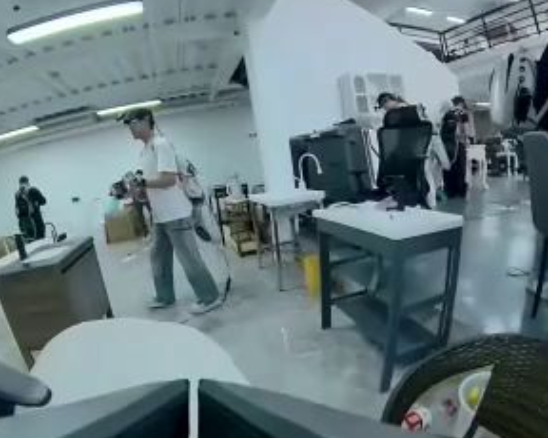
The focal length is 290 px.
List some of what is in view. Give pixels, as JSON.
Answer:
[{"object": "chair", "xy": [518, 419]}]

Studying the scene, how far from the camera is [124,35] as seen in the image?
2905 millimetres

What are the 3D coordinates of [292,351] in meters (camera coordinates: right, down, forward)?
(0.134, 0.796, 1.665)

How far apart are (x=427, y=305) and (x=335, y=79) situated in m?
3.657

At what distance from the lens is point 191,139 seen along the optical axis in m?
4.898

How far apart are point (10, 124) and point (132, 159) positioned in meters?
2.423

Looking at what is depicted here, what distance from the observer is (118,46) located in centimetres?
292.3

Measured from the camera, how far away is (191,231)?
2214 mm

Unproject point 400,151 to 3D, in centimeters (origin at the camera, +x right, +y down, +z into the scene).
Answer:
(111.6, -59.0, 252.7)

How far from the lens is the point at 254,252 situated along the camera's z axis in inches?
143.84

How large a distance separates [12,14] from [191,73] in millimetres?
3166

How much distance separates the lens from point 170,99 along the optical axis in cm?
474.7

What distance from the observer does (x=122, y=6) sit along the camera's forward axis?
1.867m

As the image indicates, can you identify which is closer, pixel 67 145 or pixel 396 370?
pixel 396 370

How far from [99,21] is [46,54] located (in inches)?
35.26

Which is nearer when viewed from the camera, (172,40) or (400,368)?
(400,368)

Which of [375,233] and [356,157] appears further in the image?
[356,157]

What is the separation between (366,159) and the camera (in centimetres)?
294.1
